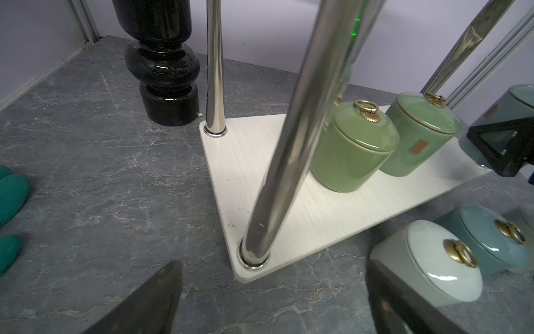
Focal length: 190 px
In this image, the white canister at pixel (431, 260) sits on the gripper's right.
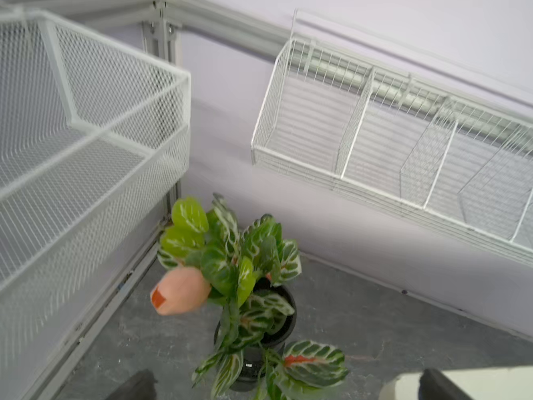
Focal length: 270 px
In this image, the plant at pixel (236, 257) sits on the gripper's left.
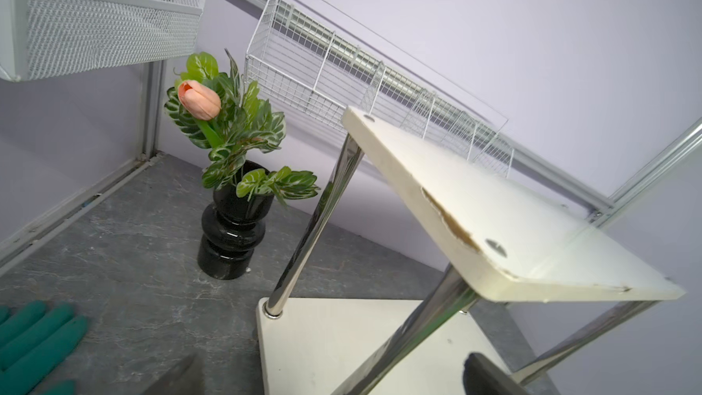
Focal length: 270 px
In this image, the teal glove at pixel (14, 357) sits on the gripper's left.
